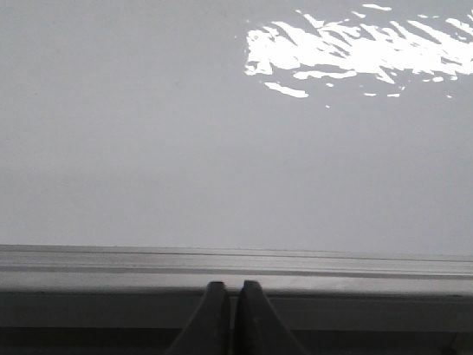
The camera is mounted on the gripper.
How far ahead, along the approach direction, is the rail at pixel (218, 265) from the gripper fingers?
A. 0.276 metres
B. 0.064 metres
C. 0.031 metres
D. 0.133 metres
B. 0.064 metres

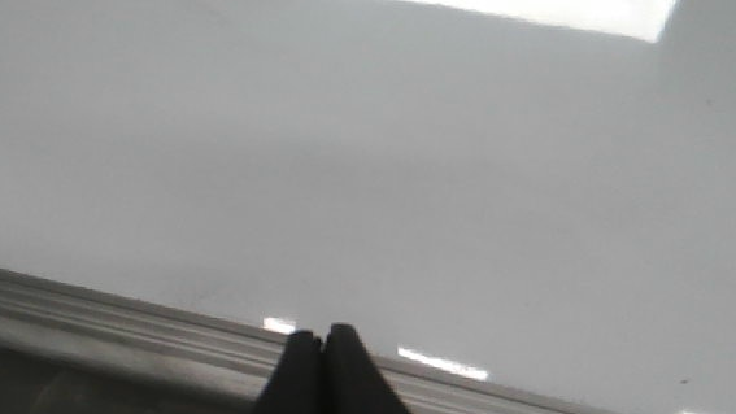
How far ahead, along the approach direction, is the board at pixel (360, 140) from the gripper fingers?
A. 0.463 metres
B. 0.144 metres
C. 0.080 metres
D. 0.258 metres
C. 0.080 metres

